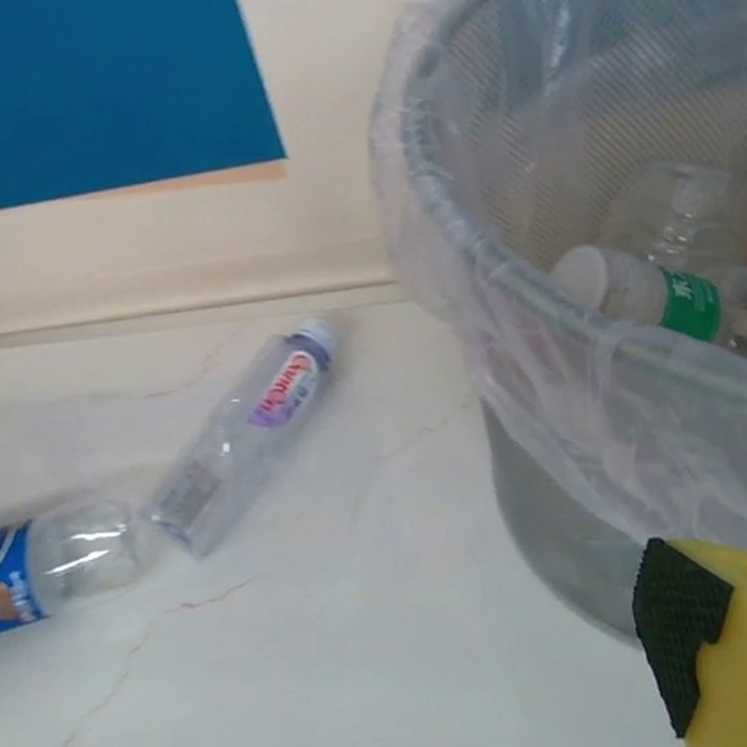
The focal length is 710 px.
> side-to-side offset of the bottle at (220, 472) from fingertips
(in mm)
Left: 45mm
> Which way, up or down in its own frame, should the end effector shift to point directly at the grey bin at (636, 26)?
Up
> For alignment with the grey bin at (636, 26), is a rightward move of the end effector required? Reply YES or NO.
YES
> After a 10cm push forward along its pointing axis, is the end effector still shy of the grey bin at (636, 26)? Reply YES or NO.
YES
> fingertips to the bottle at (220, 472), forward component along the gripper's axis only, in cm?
30.0cm
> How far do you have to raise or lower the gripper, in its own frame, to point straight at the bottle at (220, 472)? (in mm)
Down: 230mm
